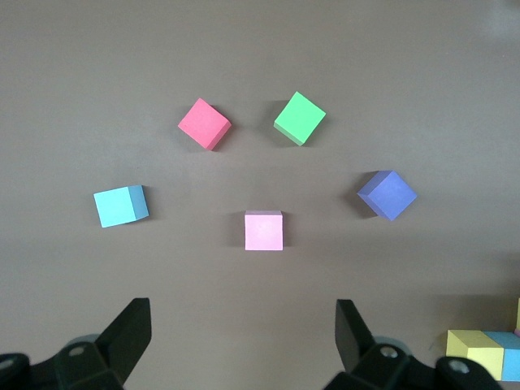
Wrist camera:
<question>After mirroring the image horizontally, which of the two has the larger x coordinate, the green block near (301, 117) or the pink block near (203, 123)?
(A) the pink block
(B) the green block</question>
<answer>(A) the pink block</answer>
<question>If the photo were a map with north at the top, would the purple block near (387, 192) be north of the pink block near (203, 123)?
(A) no
(B) yes</question>
<answer>(A) no</answer>
<question>Suppose someone at the camera is told the pink block near (203, 123) is rightward of the green block near (301, 117). Were they told the truth?
(A) yes
(B) no</question>
<answer>(B) no</answer>
